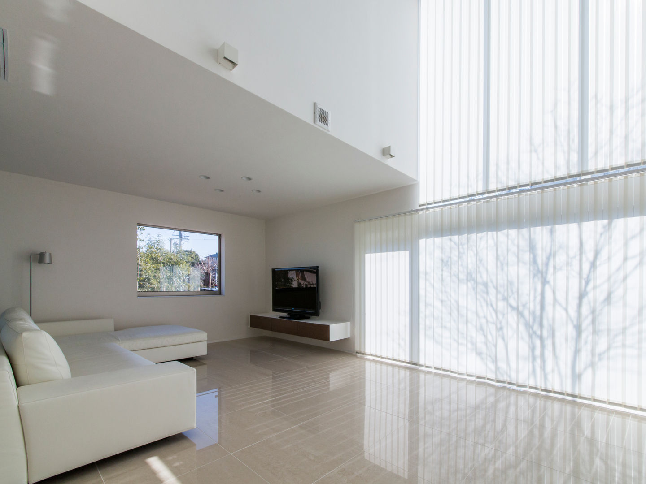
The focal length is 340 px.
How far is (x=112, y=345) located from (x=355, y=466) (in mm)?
3008

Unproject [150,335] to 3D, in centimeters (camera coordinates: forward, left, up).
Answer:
(461, 228, -125)

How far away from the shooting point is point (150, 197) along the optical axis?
5706mm

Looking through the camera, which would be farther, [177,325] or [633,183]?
[177,325]

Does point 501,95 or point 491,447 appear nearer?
point 491,447

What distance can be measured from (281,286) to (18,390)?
4406 millimetres

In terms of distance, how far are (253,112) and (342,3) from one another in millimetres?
1678

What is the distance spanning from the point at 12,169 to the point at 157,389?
3.81m

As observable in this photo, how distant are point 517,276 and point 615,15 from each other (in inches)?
103

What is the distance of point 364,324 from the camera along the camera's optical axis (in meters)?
5.31

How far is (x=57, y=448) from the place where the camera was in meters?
2.10

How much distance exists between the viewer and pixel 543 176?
138 inches

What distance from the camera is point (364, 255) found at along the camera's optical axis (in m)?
5.36

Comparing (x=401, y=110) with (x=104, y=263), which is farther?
(x=104, y=263)

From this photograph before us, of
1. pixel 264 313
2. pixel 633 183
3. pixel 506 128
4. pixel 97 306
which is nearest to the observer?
pixel 633 183

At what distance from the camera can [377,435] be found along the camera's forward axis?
2610mm

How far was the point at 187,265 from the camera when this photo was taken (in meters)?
6.31

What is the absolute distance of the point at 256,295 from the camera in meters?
7.19

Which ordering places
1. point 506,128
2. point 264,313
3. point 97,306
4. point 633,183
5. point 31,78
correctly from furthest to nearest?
point 264,313 > point 97,306 > point 506,128 > point 633,183 > point 31,78

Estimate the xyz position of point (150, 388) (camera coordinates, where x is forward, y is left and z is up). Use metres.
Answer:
(2.46, 1.22, -1.04)

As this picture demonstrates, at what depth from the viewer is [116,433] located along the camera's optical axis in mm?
2306

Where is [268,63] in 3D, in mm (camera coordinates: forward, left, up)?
(2696, 422, 1406)

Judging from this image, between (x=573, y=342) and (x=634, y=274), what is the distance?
82cm
